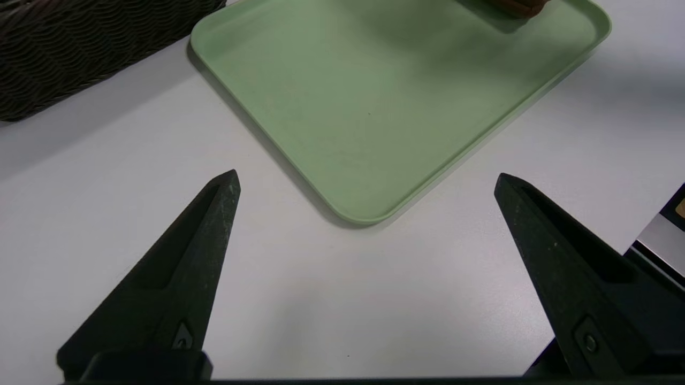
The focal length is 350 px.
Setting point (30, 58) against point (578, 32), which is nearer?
point (30, 58)

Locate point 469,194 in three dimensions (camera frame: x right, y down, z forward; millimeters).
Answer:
(107, 0, 290)

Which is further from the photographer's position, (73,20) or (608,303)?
(73,20)

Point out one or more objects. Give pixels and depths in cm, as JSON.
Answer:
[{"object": "tray", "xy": [374, 95], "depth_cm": 32.5}]

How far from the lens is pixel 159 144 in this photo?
29.8 cm

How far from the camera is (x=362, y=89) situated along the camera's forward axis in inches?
12.92

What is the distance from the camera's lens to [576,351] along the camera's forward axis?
8.3 centimetres

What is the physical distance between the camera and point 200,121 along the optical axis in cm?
31.0

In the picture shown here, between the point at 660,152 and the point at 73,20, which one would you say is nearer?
the point at 73,20

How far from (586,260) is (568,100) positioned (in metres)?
0.318

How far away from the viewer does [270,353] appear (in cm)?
23.5

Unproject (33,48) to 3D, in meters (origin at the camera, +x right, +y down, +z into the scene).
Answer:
(-0.224, -0.106, 0.249)

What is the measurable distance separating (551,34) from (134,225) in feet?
1.467

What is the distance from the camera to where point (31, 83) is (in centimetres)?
27.4

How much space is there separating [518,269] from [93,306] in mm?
315

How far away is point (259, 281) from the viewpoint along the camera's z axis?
25.4 centimetres

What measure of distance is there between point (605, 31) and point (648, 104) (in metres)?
0.095

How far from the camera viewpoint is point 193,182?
0.934 ft
